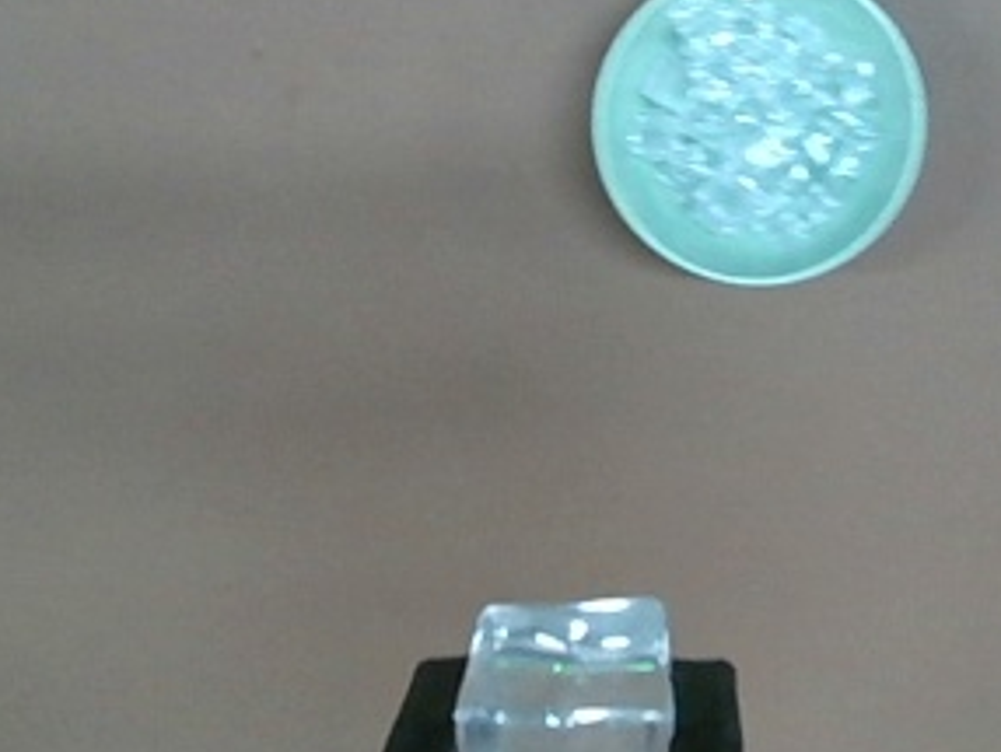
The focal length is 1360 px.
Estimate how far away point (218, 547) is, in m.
0.651
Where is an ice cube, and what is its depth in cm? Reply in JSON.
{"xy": [565, 739], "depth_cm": 13.8}
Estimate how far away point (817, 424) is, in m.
0.633
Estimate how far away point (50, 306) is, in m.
0.629
